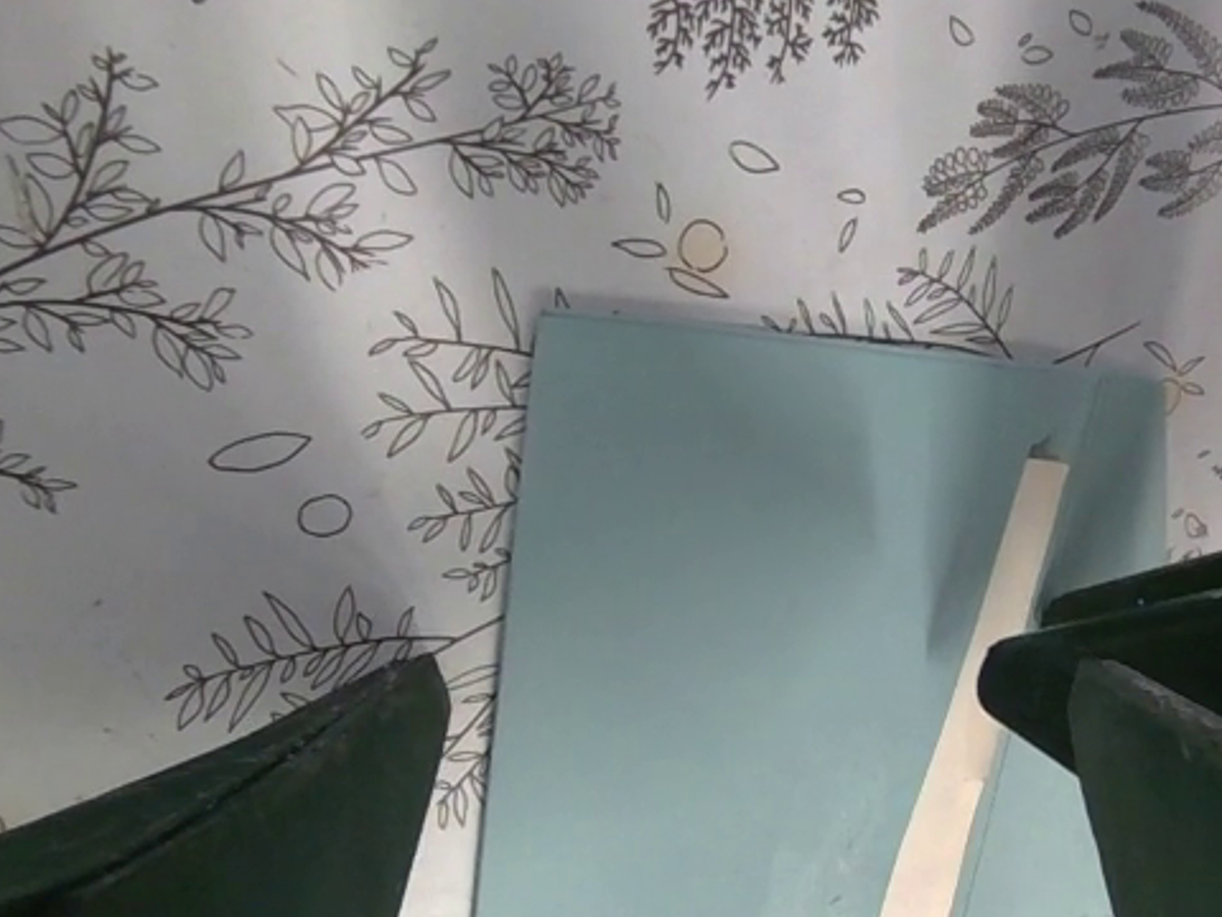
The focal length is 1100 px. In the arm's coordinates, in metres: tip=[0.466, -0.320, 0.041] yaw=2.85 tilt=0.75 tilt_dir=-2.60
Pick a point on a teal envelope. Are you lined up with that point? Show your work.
Teal envelope: at (767, 472)
Where the gripper would land if lowered vertically: (659, 620)
Error right in the picture ≈ 0.019 m
Error up in the picture ≈ 0.020 m
Picture right, in the arm's axes = (cos(yaw), sin(yaw)) = (cos(2.85), sin(2.85)) = (-0.958, 0.287)
Picture up, in the arm's axes = (-sin(yaw), cos(yaw)) = (-0.287, -0.958)
Move = error right × picture right + error up × picture up = 0.019 × (-0.958, 0.287) + 0.020 × (-0.287, -0.958) = (-0.024, -0.014) m
Target = tip + move = (0.466, -0.320) + (-0.024, -0.014) = (0.442, -0.334) m
Distance to move = √((-0.024)² + (-0.014)²) = 0.028 m
Lined up (within 0.02 m)? 0.028 ≥ 0.02, so no
